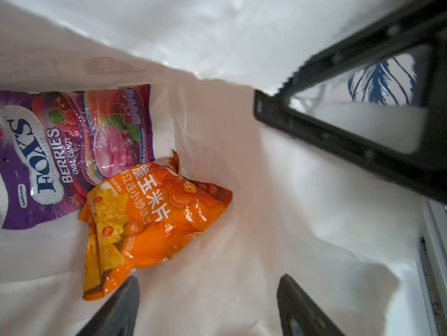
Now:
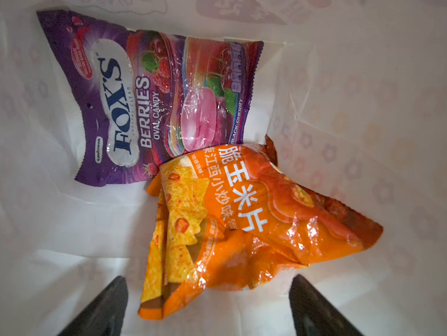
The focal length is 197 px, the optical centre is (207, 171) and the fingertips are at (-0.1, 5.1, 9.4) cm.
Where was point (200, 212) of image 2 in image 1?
[122, 219]
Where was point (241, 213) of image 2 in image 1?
[153, 211]
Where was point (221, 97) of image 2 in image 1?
[125, 130]
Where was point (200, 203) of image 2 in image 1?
[123, 213]
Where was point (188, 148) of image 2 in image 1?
[106, 174]
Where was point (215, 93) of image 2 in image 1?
[119, 128]
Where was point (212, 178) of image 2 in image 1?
[129, 192]
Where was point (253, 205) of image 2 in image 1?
[160, 202]
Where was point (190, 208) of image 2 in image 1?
[114, 218]
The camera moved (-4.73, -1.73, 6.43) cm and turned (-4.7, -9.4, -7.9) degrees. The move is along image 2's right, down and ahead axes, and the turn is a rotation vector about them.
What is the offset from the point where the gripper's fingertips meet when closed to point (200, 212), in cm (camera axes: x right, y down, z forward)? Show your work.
Same point in image 1: (122, 219)
Lens distortion: small
Without the rotation = (122, 219) rotated by (4.7, 9.4, 7.9) degrees = (155, 191)
Shift in x = 155 - 200 = -45 px
Pixels from centre = 155 - 207 = -52 px
Depth = (focal length * move right - pixels from centre * move ahead) / shift = (197 * (-4.73) - (-52) * 6.43) / (-45) = (-931.81 - (-334.36)) / (-45) = -597.45 / (-45) = 13.3 cm
Right of the camera ≈ -0.5 cm
Down from the camera ≈ 2.6 cm
Offset = (right, down, depth) - fingertips = (-0.5, 2.6, 13.3) - (-0.1, 5.1, 9.4) = (-0.4, -2.5, 3.9) cm
Between the fingers? no
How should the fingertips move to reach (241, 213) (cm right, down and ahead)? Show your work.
Same point in image 1: (153, 211)
Lens distortion: small
Without the rotation = (153, 211) rotated by (4.7, 9.4, 7.9) degrees = (183, 188)
Shift in x = 183 - 241 = -58 px
Pixels from centre = 183 - 207 = -24 px
Depth = (focal length * move right - pixels from centre * move ahead) / shift = (197 * (-4.73) - (-24) * 6.43) / (-58) = (-931.81 - (-154.32)) / (-58) = -777.49 / (-58) = 13.4 cm
Right of the camera ≈ 2.3 cm
Down from the camera ≈ 2.7 cm
Offset = (right, down, depth) - fingertips = (2.3, 2.7, 13.4) - (-0.1, 5.1, 9.4) = (2.4, -2.4, 4.0) cm
Between the fingers? no
